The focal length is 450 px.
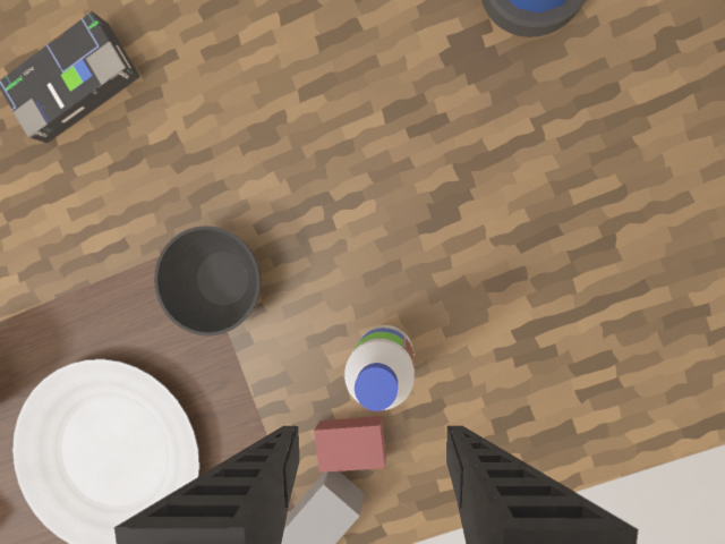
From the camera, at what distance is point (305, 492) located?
426 mm

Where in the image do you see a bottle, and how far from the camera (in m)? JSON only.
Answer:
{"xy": [381, 368], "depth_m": 0.304}

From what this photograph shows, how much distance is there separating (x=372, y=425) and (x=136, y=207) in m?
0.301

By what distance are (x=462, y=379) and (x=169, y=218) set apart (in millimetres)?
313

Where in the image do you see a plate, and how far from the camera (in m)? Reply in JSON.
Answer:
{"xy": [100, 449], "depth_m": 0.442}

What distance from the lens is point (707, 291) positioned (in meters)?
0.378

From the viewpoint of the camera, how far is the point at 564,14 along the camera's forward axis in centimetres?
36.1

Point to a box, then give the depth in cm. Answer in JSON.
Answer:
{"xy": [68, 78], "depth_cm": 40.6}

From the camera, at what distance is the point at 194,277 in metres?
0.421

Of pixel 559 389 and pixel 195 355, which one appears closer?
pixel 559 389

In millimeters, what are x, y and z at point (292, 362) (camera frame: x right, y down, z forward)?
(-65, 85, 421)

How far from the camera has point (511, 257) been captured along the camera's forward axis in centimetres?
39.4

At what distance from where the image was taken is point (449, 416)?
40.7 centimetres

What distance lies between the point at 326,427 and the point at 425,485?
0.107 meters

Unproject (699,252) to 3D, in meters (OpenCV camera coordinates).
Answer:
(0.284, -0.017, 0.377)

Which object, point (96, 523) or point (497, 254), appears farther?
point (96, 523)

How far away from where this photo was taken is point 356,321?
412 mm

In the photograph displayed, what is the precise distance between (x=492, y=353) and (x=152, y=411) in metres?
0.325

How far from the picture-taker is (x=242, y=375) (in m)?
0.426

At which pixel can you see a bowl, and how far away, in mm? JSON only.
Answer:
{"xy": [207, 280], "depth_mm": 421}

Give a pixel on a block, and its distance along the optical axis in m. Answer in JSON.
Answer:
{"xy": [350, 444], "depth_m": 0.395}

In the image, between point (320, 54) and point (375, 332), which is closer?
point (375, 332)
